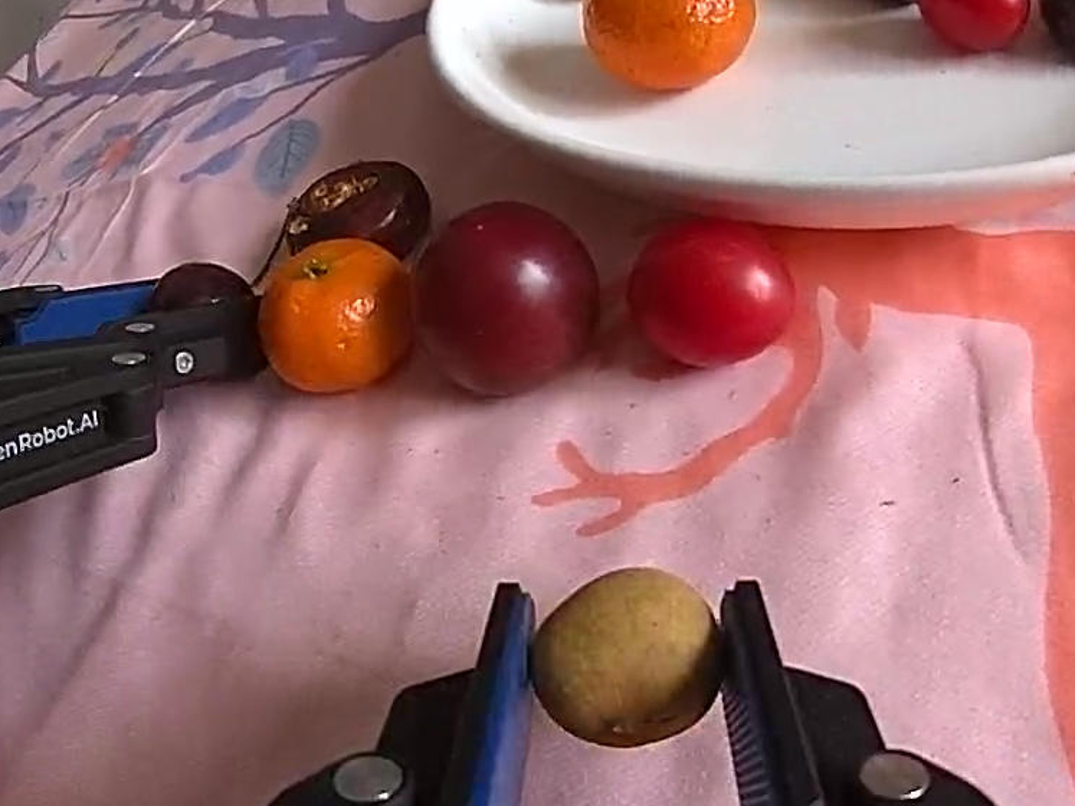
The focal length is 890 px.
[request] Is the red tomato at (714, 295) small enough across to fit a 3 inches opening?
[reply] Yes
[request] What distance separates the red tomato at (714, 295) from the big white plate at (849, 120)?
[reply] 3.0 inches
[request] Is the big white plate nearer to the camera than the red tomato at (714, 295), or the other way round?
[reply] The red tomato
